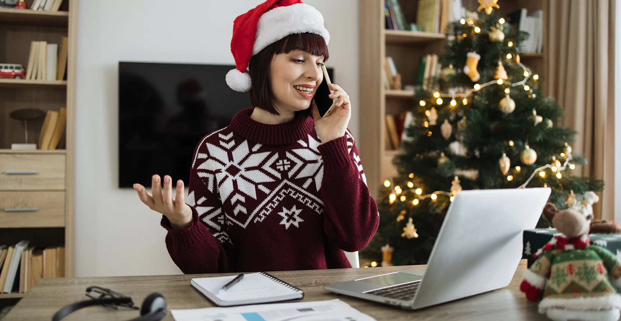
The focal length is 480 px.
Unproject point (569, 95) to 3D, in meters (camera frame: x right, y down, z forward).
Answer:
(1.57, -0.39, 2.89)

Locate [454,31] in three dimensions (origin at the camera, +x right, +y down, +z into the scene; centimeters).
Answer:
(70, -62, 231)

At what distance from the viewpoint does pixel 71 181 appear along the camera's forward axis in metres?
2.62

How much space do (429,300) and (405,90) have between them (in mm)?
2527

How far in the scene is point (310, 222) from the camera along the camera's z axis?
127 cm

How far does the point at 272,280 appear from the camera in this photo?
0.87 meters

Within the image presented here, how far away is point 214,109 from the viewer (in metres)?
2.93

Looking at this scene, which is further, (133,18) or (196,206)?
(133,18)

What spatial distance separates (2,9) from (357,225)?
2387 mm

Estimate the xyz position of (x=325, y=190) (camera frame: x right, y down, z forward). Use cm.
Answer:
(4, 7, 119)

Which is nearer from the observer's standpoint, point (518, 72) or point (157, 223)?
point (518, 72)

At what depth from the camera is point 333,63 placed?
10.4 feet

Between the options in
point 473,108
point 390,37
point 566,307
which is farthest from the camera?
point 390,37

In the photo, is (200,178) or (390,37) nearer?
(200,178)

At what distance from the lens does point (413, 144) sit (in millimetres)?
2369

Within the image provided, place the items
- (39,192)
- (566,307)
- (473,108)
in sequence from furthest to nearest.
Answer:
(39,192) → (473,108) → (566,307)

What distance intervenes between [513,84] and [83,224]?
249cm

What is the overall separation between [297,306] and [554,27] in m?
3.07

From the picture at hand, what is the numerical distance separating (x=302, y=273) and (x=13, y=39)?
2.65m

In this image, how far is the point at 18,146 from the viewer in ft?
8.57

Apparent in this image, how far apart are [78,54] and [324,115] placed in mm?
2156

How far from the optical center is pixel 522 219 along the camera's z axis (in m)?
0.78

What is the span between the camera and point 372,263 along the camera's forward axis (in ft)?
8.47
